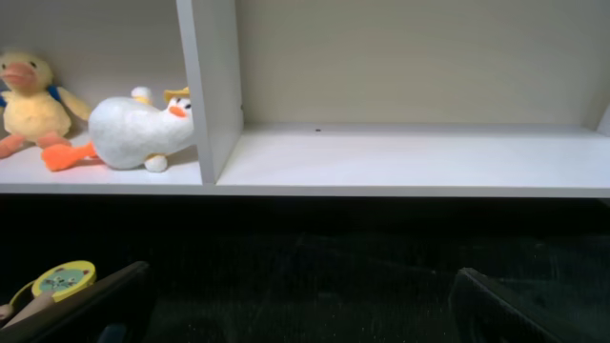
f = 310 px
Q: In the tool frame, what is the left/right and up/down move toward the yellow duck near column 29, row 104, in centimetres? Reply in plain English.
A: Move the gripper 33.5cm to the left and 2.8cm down.
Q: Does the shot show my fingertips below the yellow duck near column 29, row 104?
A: Yes.
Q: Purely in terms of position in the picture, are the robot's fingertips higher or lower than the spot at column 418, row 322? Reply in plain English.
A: In the picture, the robot's fingertips appear higher than the spot at column 418, row 322.
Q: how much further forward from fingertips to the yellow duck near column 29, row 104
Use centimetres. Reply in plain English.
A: Approximately 28.8cm.
